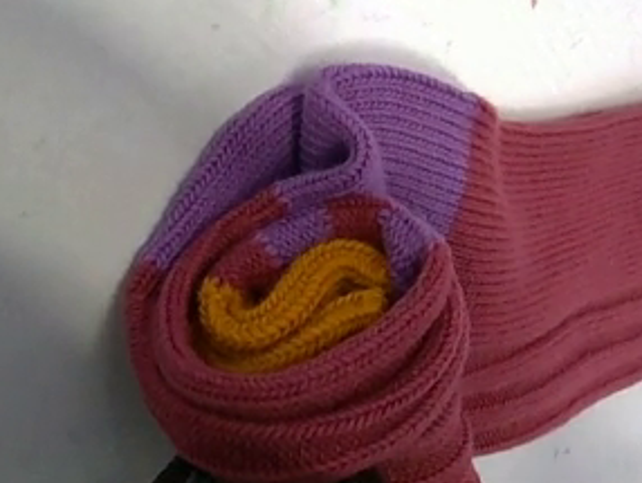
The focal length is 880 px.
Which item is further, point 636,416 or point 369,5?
point 636,416

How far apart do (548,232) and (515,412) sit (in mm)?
42

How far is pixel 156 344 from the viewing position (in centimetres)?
12.7

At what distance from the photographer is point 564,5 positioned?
0.19 metres

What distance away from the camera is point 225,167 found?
0.457ft

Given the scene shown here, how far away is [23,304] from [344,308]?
47 mm

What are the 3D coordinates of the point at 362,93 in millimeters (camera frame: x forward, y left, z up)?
(151, -7, 24)

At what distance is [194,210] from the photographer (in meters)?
0.14

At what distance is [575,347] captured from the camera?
214 millimetres

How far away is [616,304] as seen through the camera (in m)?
0.22

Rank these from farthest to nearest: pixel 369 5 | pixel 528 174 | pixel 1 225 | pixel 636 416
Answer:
pixel 636 416 → pixel 528 174 → pixel 369 5 → pixel 1 225

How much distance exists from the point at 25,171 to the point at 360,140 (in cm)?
5.0

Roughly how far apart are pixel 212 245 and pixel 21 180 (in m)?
0.03

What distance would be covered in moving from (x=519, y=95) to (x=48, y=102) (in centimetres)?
10.4

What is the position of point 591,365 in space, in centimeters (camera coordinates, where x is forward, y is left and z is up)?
(22.3, -6.9, -3.2)

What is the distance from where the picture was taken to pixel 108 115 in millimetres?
126

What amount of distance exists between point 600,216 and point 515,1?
58 millimetres

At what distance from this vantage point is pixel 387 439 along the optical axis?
126 mm

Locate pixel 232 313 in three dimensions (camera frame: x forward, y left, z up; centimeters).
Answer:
(12.9, 1.3, -1.1)

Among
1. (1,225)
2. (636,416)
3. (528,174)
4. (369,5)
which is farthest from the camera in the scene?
(636,416)

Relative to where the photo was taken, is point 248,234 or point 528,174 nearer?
point 248,234

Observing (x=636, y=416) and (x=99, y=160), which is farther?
(x=636, y=416)

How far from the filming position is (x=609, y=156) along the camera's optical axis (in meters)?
0.21
